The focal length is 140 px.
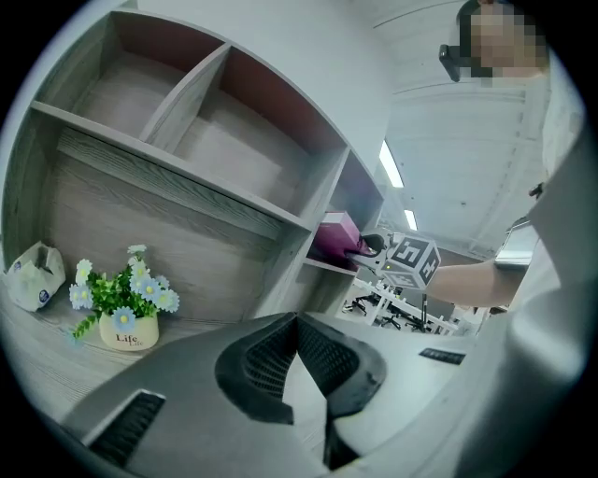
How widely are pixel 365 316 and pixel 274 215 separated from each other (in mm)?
3645

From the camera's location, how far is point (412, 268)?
185 millimetres

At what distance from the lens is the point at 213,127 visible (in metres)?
0.227

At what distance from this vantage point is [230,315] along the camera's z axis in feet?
1.167

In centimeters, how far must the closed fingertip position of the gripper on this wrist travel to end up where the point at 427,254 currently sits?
20.9

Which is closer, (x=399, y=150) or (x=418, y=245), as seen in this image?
(x=418, y=245)

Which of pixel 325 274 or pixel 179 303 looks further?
pixel 325 274

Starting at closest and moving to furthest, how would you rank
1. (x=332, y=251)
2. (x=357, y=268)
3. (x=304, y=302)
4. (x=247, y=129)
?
(x=247, y=129)
(x=332, y=251)
(x=357, y=268)
(x=304, y=302)

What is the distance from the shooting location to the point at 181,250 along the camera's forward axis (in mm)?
256

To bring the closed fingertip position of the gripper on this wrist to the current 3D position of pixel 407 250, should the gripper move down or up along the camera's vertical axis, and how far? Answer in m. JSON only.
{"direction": "up", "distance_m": 0.032}

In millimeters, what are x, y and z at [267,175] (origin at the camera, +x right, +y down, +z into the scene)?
(-79, -153, 326)

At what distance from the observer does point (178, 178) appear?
0.208m

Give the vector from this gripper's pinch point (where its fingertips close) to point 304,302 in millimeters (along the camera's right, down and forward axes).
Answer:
(9, 197, 412)

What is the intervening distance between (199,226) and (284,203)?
21.5 centimetres

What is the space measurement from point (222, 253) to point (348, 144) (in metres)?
0.392

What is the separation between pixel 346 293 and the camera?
446mm

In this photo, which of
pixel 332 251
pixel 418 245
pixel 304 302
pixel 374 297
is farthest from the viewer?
pixel 374 297

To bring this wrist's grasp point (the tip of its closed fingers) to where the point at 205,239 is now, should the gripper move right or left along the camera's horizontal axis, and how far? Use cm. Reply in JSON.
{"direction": "left", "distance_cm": 22.0}

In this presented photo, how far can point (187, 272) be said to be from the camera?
0.889ft

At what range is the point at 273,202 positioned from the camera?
0.352m

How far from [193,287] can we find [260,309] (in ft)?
0.571

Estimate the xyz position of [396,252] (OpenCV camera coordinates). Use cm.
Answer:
(17.3, 2.6, 22.4)

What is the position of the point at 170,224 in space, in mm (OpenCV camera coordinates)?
(-268, -28, 232)

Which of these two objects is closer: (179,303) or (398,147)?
(179,303)

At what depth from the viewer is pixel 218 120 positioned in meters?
0.227

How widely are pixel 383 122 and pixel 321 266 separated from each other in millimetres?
850
